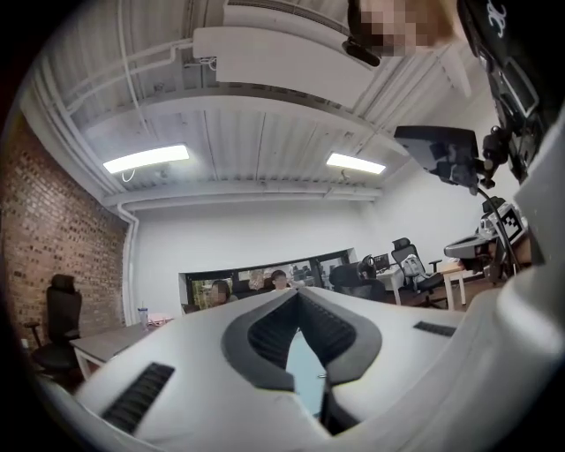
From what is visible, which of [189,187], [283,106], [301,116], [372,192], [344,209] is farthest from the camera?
[344,209]

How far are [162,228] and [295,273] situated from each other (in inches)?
102.29

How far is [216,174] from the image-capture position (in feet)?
6.719

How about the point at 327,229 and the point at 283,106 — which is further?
the point at 327,229

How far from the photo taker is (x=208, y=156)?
1.684m

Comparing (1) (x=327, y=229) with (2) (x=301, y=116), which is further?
(1) (x=327, y=229)

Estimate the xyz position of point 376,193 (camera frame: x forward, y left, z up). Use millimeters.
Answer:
(2579, -1983, 656)

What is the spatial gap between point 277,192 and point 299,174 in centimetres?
70.2

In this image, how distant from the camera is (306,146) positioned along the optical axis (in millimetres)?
1890

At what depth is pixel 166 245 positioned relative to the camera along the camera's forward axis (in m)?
1.782

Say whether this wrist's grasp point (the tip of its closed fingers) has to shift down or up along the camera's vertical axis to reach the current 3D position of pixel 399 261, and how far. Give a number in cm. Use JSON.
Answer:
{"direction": "down", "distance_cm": 50.4}

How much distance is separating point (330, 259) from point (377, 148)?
7.905 feet

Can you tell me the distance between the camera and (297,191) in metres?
2.065

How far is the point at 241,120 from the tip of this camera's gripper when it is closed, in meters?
1.865

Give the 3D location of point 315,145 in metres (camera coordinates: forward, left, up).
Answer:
(1.891, -0.455, 1.231)

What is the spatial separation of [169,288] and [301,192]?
8.624ft

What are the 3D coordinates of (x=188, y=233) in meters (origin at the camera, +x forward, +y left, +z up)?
(1.986, 1.687, -0.173)

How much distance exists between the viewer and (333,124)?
1.295 m

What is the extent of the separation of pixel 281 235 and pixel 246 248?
66.8 centimetres

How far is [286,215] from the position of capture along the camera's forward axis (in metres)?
2.620

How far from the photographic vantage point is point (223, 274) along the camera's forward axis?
2.137 metres

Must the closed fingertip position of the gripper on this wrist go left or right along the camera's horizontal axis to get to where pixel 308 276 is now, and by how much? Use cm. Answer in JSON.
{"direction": "right", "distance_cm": 43.2}

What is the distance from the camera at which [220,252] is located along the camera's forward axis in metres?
2.054

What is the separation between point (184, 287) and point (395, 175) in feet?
14.955

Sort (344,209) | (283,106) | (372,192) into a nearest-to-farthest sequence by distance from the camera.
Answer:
(283,106) → (372,192) → (344,209)

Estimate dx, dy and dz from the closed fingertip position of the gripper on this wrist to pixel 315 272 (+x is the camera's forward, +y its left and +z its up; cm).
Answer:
(245.2, -57.8, -93.5)

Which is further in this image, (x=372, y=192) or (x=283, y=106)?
(x=372, y=192)
